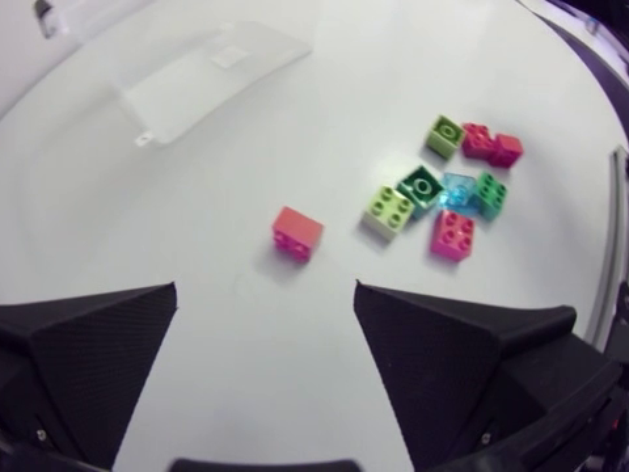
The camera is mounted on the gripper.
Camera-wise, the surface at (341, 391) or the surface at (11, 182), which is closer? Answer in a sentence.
That would be the surface at (341, 391).
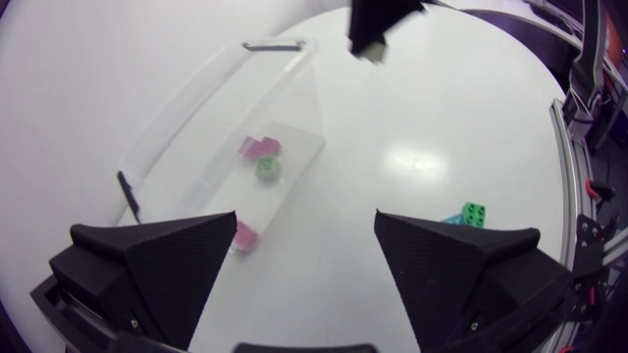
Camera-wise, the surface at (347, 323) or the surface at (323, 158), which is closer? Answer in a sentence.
That would be the surface at (347, 323).
